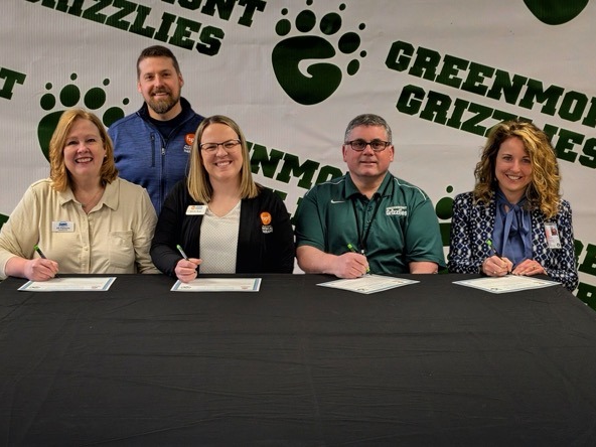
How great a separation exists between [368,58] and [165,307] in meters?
2.14

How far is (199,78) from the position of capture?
3.40 m

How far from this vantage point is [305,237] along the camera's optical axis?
247 cm

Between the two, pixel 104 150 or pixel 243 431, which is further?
pixel 104 150

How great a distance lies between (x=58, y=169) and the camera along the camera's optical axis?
229 centimetres

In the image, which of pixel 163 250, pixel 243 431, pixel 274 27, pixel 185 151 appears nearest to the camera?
pixel 243 431

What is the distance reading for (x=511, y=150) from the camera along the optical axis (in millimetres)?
2420

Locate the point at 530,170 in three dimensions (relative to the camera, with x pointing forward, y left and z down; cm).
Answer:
(239, -85, -19)

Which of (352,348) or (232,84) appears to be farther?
(232,84)

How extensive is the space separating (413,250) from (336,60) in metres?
1.37

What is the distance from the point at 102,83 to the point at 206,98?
0.56m

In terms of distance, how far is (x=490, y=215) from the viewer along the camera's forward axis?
240 centimetres

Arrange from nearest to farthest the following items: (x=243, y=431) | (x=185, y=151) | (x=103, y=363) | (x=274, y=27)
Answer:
(x=243, y=431) → (x=103, y=363) → (x=185, y=151) → (x=274, y=27)

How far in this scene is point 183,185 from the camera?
2371 mm

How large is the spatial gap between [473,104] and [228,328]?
2.40 m

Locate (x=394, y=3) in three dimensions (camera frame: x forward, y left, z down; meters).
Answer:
(3.36, -0.50, -1.14)

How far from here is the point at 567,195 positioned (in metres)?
3.47

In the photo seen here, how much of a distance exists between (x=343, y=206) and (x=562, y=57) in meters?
1.69

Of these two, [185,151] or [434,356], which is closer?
[434,356]

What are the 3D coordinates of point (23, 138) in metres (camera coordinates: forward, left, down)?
(3.41, 1.45, -0.45)

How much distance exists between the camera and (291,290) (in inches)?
75.1

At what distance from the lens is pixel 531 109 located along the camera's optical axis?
3437 millimetres

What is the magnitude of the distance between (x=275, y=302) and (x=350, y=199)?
2.80 feet
